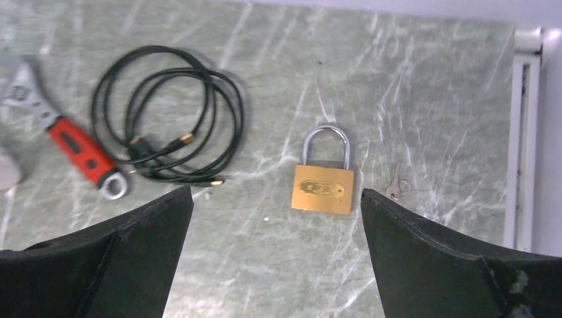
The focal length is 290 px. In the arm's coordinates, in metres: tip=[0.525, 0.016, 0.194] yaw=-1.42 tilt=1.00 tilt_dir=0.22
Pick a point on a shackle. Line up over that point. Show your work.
Shackle: at (325, 127)
Where the gripper would land: (299, 194)
Gap right in the picture ≈ 0.030 m
Gap up in the picture ≈ 0.079 m
Picture right, in the arm's axes = (cos(yaw), sin(yaw)) = (cos(-1.42), sin(-1.42)) = (0.150, -0.989)
Picture up, in the arm's axes = (-sin(yaw), cos(yaw)) = (0.989, 0.150)
Move = gap right × picture right + gap up × picture up = 0.030 × (0.150, -0.989) + 0.079 × (0.989, 0.150) = (0.083, -0.018) m
Target = tip + move = (0.525, 0.016) + (0.083, -0.018) = (0.608, -0.002) m
Distance to move = √(0.083² + (-0.018)²) = 0.085 m
Already lined up (within 0.02 m)? 0.085 ≥ 0.02, so no
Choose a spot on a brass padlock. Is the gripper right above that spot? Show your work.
Brass padlock: at (323, 185)
Where the gripper would land: (299, 194)
Gap right in the picture ≈ 0.027 m
Gap up in the picture ≈ 0.010 m
Picture right, in the arm's axes = (cos(yaw), sin(yaw)) = (cos(-1.42), sin(-1.42)) = (0.150, -0.989)
Picture up, in the arm's axes = (-sin(yaw), cos(yaw)) = (0.989, 0.150)
Move = gap right × picture right + gap up × picture up = 0.027 × (0.150, -0.989) + 0.010 × (0.989, 0.150) = (0.014, -0.025) m
Target = tip + move = (0.525, 0.016) + (0.014, -0.025) = (0.539, -0.009) m
Distance to move = √(0.014² + (-0.025)²) = 0.029 m
Lined up (within 0.02 m)? 0.029 ≥ 0.02, so no
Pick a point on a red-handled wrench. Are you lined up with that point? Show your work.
Red-handled wrench: at (24, 95)
Where the gripper would land: (299, 194)
Gap right in the picture ≈ -0.359 m
Gap up in the picture ≈ 0.128 m
Picture right, in the arm's axes = (cos(yaw), sin(yaw)) = (cos(-1.42), sin(-1.42)) = (0.150, -0.989)
Picture up, in the arm's axes = (-sin(yaw), cos(yaw)) = (0.989, 0.150)
Move = gap right × picture right + gap up × picture up = -0.359 × (0.150, -0.989) + 0.128 × (0.989, 0.150) = (0.073, 0.374) m
Target = tip + move = (0.525, 0.016) + (0.073, 0.374) = (0.598, 0.390) m
Distance to move = √(0.073² + 0.374²) = 0.381 m
Lined up (within 0.02 m)? 0.381 ≥ 0.02, so no
